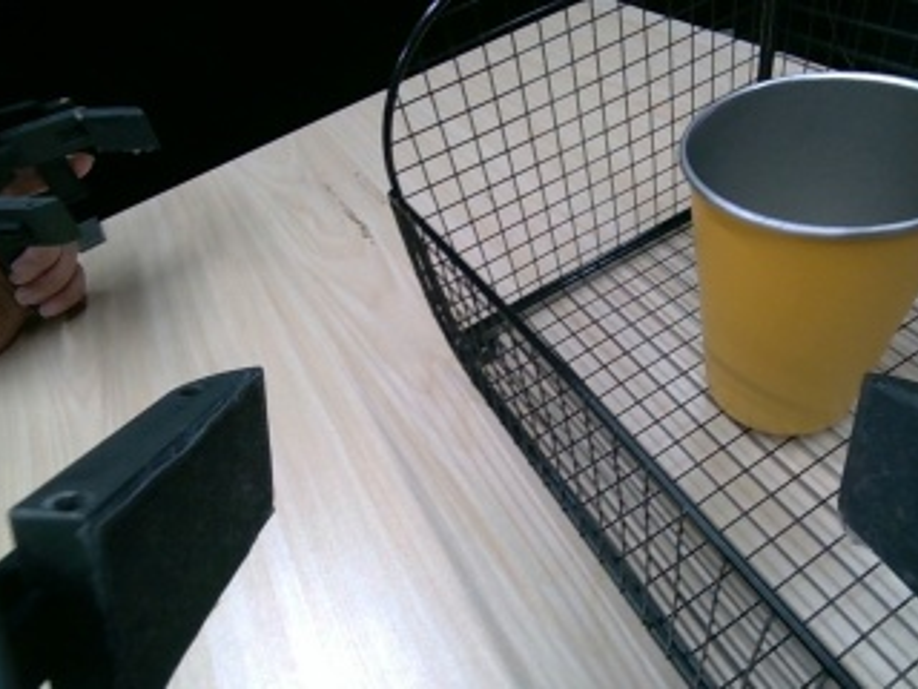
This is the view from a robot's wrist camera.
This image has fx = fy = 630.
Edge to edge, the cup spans 81 millimeters.
